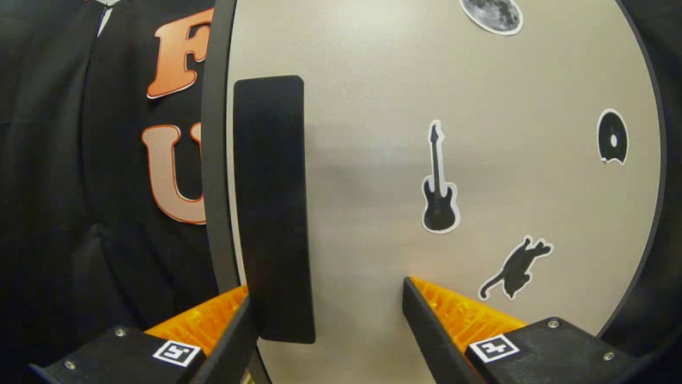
Question: Could you estimate how far the spot at <90, 171> is from the camera?
a. 40.0 centimeters b. 174.6 centimeters c. 106.8 centimeters d. 65.4 centimeters
Answer: d

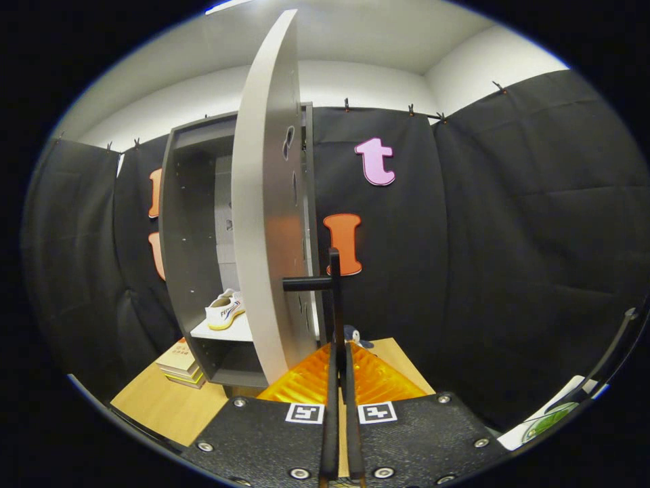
Question: Could you estimate how far the spot at <495, 207> is from the camera?
a. 68.8 centimeters b. 46.4 centimeters
Answer: a

